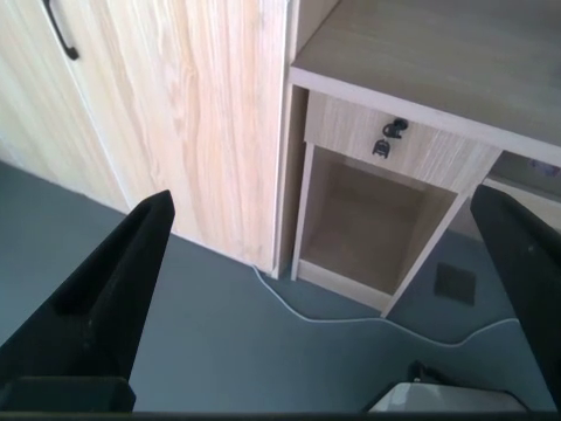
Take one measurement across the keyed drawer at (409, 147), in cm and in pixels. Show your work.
True size ≈ 27.4 cm
Opposite edges: (308, 114), (485, 173)
Apparent size = sqrt((485 - 308)^2 + (173 - 114)^2) = 187 px
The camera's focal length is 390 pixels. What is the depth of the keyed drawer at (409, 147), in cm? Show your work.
Distance from the camera = focal length * true size / apparent size = 390 * 27.4 / 187 = 57.1 cm
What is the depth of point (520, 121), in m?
0.493
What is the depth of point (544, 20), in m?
0.655
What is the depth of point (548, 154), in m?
0.480
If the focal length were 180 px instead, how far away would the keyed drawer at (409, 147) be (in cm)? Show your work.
Distance from the camera = focal length * true size / apparent size = 180 * 27.4 / 187 = 26.4 cm
